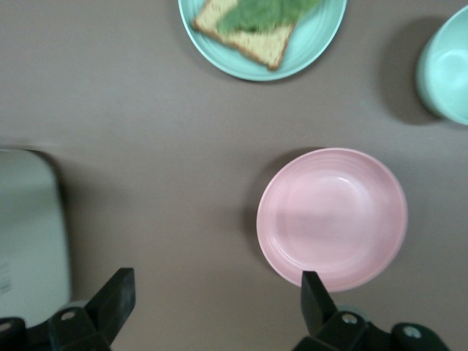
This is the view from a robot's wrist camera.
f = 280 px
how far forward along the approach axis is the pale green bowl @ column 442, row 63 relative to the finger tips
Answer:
20.4 cm.
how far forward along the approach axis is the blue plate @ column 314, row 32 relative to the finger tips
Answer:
20.5 cm.
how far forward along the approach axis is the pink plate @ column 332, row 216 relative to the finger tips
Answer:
23.3 cm.
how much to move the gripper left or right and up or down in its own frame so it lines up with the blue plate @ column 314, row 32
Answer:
Right: 10.7 cm, then up: 22.6 cm.
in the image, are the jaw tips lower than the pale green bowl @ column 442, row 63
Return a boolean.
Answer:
True.
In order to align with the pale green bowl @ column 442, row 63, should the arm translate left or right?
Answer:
Right.
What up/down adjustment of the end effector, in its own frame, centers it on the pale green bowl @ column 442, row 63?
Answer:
Up: 18.8 cm.
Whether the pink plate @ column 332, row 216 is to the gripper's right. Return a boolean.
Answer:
True
